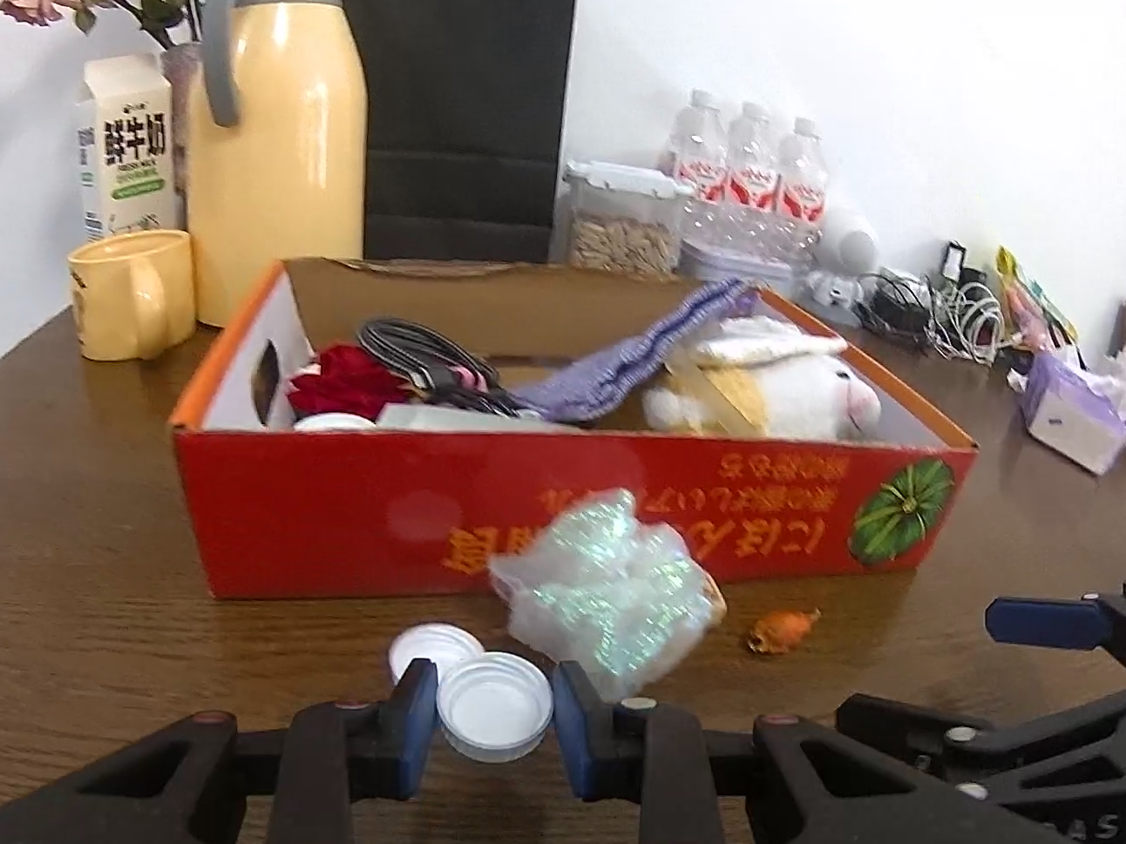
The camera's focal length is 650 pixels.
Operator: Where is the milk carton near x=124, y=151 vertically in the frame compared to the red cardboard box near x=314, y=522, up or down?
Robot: Up
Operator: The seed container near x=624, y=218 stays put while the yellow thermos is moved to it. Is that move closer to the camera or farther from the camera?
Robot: Farther
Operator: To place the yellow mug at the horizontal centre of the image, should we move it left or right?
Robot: Right
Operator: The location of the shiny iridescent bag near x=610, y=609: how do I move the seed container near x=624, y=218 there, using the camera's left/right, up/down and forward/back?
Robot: Left: 8.5 cm; down: 29.6 cm; back: 36.5 cm
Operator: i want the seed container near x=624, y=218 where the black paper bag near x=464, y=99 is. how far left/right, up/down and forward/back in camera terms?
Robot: Left: 14.5 cm; up: 9.6 cm; back: 5.1 cm
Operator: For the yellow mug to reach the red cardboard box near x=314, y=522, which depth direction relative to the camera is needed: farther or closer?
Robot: Closer
